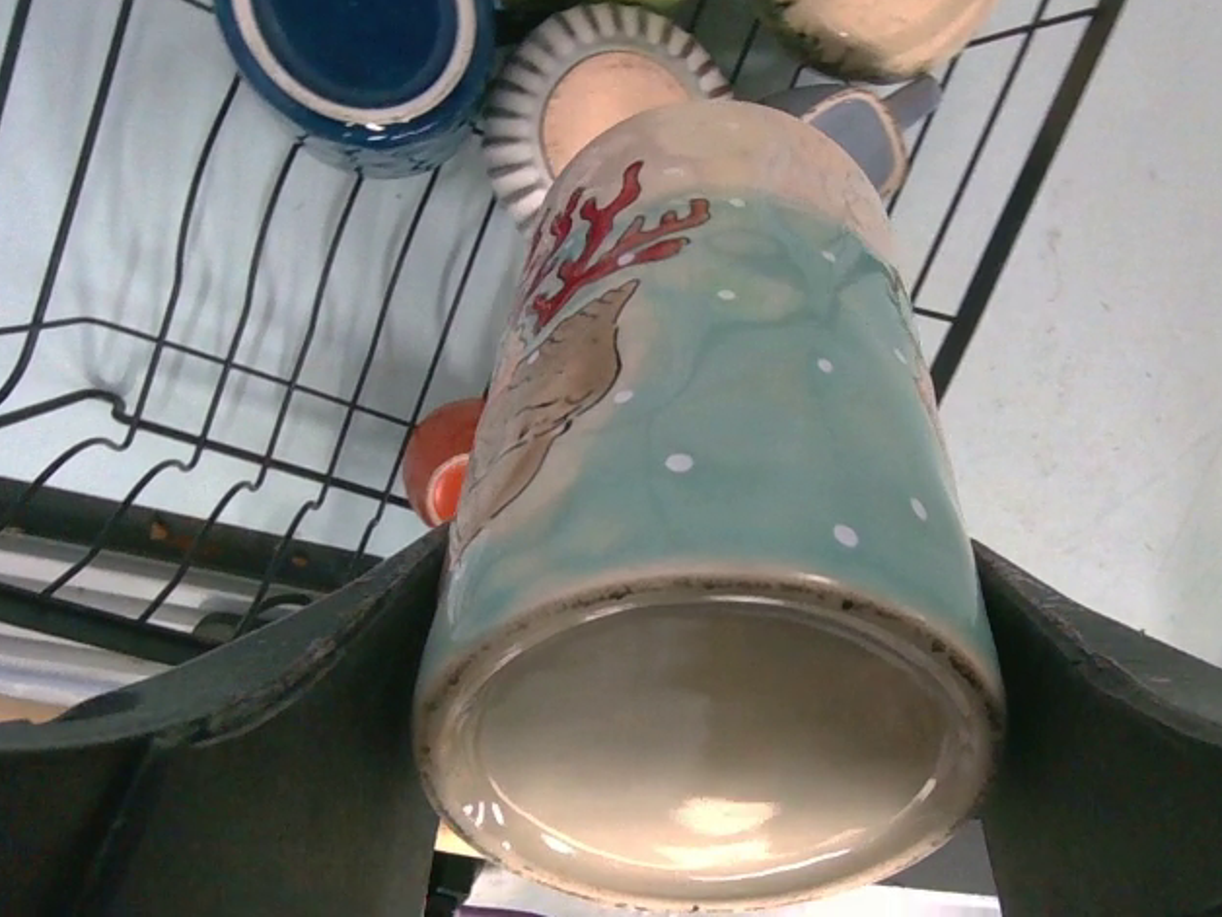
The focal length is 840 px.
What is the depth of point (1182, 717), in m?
0.070
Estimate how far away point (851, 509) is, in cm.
9.4
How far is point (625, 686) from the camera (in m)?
0.093
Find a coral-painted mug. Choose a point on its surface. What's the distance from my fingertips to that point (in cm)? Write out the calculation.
Where the fingertips would meet: at (721, 552), depth ≈ 14.9 cm
Coral-painted mug: at (711, 678), depth ≈ 9.2 cm
Ahead = object depth − fingertip depth = 9.2 − 14.9 = -5.7 cm
Right of the fingertips ≈ -0.1 cm
Down from the fingertips ≈ 0.7 cm
Distance = √(ahead² + right² + down²) = √((-5.7)² + (-0.1)² + 0.7²) = 5.7 cm
